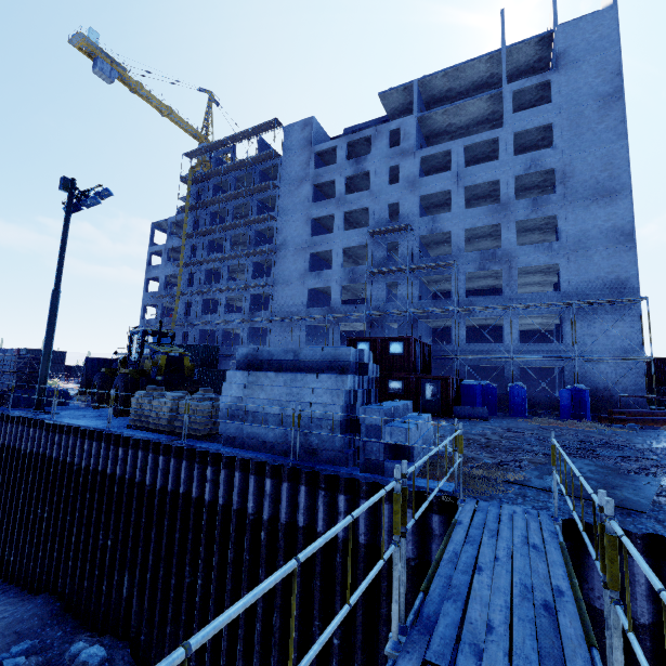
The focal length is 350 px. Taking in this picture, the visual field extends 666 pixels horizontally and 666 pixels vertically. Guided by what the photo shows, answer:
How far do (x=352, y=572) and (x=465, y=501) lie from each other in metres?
3.00

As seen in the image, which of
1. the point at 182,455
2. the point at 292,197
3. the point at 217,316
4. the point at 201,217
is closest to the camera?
the point at 182,455

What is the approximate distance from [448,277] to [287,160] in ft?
78.4

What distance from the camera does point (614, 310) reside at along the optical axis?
2504 cm

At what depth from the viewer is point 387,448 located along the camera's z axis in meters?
8.04

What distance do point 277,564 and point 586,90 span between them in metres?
38.3

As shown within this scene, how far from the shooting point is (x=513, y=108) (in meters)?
33.0

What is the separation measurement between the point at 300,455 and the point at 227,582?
11.6 feet

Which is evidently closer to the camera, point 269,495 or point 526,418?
point 269,495

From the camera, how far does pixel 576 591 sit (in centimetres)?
378

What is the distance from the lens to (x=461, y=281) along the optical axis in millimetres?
30213

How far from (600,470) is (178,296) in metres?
44.3

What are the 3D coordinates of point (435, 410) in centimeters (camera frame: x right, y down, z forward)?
(652, 495, 2209)

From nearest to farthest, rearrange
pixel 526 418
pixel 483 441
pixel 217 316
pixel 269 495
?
pixel 269 495 < pixel 483 441 < pixel 526 418 < pixel 217 316

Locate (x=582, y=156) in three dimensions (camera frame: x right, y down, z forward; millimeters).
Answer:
(19510, -13857, 27276)

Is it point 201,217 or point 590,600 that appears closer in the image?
point 590,600

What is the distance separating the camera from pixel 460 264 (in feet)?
99.8

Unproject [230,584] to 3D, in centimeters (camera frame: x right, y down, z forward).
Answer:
(-256, 623, 860)

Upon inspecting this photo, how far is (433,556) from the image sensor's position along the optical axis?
6.58 meters

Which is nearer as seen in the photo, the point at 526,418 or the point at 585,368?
the point at 526,418

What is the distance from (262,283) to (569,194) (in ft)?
95.3

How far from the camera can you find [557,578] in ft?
12.7

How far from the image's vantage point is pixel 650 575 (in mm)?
1605
